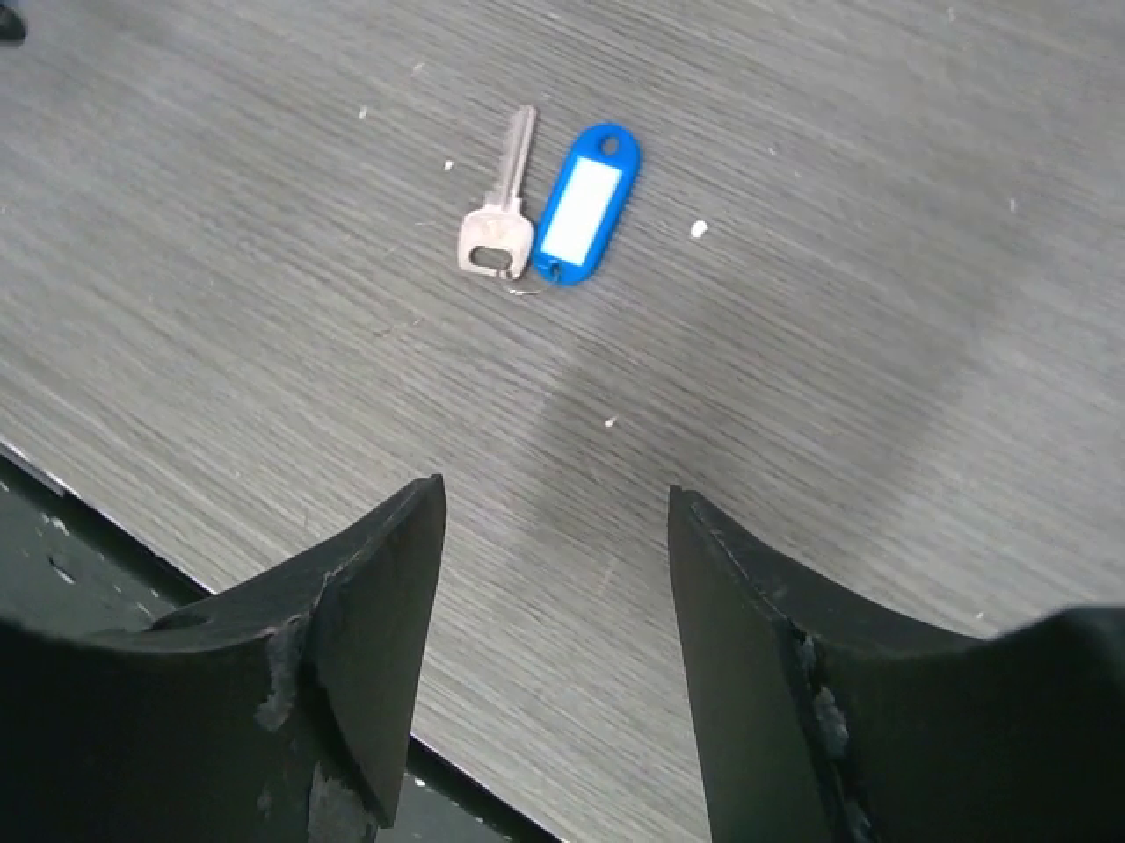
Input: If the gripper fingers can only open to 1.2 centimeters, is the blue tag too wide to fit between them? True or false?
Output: true
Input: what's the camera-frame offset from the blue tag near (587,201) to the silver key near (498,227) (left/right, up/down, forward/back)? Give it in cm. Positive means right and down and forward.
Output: (-2.7, 0.5, 0.8)
